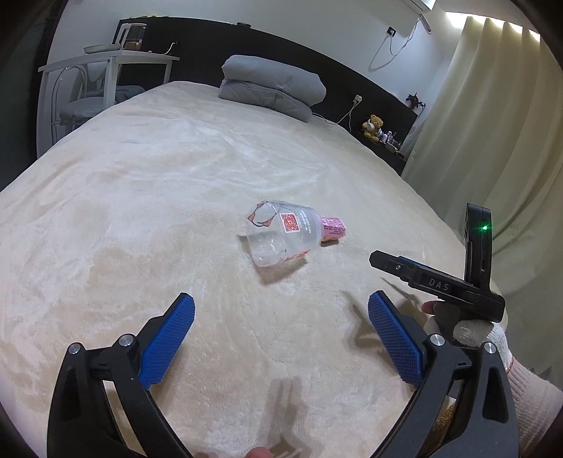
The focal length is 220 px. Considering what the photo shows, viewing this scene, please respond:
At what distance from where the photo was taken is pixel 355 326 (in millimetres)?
225

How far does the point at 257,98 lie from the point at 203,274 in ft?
4.255

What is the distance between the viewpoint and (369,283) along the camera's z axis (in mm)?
291

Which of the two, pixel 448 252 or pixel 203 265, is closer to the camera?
pixel 203 265

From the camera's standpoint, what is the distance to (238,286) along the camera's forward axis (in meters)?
0.211

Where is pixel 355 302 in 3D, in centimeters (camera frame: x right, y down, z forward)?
(9.2, 8.4, 25.5)

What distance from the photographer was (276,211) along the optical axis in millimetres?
222

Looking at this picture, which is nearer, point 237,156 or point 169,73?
point 237,156

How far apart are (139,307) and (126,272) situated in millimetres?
39

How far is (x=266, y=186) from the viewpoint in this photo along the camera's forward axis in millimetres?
378

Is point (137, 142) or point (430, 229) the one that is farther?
point (430, 229)

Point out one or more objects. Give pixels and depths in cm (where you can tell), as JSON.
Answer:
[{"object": "white side table", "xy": [111, 75]}, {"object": "curtain", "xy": [493, 123]}, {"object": "cream bed cover", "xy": [141, 211], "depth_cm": 22.6}, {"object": "pink drink carton", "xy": [333, 228], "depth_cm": 31.5}, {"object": "clear plastic cup", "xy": [282, 237]}]

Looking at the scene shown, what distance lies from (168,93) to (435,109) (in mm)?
2185

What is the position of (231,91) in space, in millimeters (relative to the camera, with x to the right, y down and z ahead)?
(-319, -889, 1106)

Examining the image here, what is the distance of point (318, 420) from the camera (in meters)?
0.141

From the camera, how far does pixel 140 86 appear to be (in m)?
1.170

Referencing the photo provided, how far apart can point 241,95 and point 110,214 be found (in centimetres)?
123.7

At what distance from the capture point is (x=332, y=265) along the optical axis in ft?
0.973
